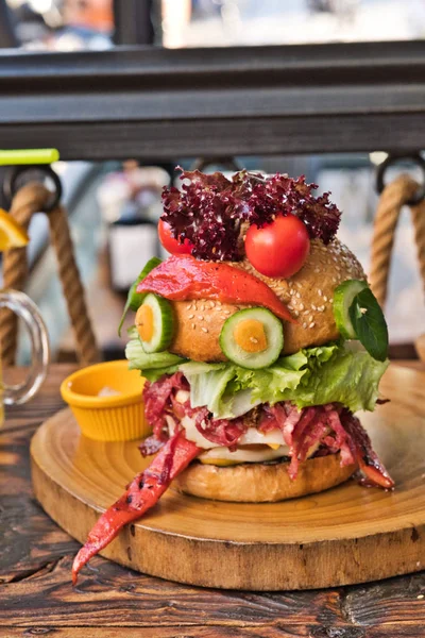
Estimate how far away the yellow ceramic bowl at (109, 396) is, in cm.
95.7
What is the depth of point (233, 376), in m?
0.841
